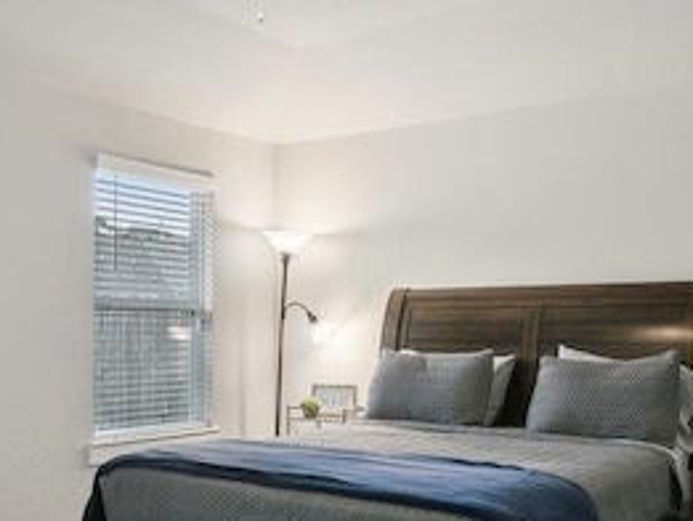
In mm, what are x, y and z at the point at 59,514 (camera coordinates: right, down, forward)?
(-1437, 1270, 4334)

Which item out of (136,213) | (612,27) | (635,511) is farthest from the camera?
(136,213)

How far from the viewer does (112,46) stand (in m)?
4.21

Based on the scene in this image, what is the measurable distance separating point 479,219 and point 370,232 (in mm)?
719

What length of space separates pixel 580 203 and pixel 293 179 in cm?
191

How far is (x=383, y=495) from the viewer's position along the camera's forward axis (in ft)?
8.31

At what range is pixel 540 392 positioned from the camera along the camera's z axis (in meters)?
4.12

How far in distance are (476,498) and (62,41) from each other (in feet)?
9.32

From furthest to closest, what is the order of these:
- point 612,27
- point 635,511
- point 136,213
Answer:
1. point 136,213
2. point 612,27
3. point 635,511

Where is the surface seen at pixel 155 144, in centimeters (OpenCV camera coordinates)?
(-107, -64, 495)

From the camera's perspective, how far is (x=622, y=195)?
14.9 feet

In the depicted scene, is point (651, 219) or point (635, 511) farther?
point (651, 219)

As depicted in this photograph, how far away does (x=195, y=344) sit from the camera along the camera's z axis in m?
5.20

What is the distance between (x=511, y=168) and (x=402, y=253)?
0.81 meters

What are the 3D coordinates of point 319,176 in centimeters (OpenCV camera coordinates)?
(-17, -52, 564)

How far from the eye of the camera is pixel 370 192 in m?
5.41

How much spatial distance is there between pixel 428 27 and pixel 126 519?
103 inches

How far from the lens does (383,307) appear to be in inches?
208

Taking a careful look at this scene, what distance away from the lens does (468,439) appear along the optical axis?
376 centimetres

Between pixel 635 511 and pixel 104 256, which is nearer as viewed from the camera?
pixel 635 511

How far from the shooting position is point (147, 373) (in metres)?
4.91

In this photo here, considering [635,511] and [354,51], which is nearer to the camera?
[635,511]

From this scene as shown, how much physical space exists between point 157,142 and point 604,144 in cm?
238
